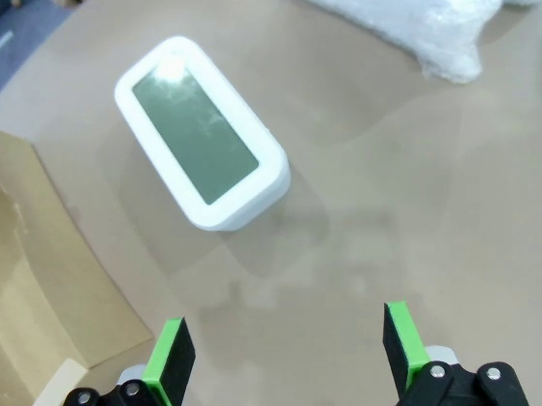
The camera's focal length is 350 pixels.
the depth at the cardboard box at pixel x=17, y=273? Use a full sentence.
By my estimate, the cardboard box at pixel x=17, y=273 is 0.285 m from the camera.
How far is it from the spot at pixel x=131, y=245 over to the bare clock at pixel x=203, y=131? Use a full sentence.
In the real scene, the spot at pixel x=131, y=245 and the bare clock at pixel x=203, y=131 are separated by 0.116 m, point to point.
depth from camera for the spot at pixel x=19, y=264
Use a full sentence.
The camera sees the spot at pixel x=19, y=264 at a depth of 0.285 m.
Find the distance between the bare clock at pixel x=203, y=131 and the camera. Use a full sentence.
The distance between the lens and the bare clock at pixel x=203, y=131 is 0.214 m.
Between the cardboard box at pixel x=17, y=273 and the spot at pixel x=19, y=264, how far is it? Use a full sentence.
From the spot at pixel x=19, y=264 to the cardboard box at pixel x=17, y=273 it is 0.011 m.
Quick one: depth of the spot at pixel x=239, y=11? Use a full sentence.
The distance between the lens and the spot at pixel x=239, y=11 is 0.275 m.
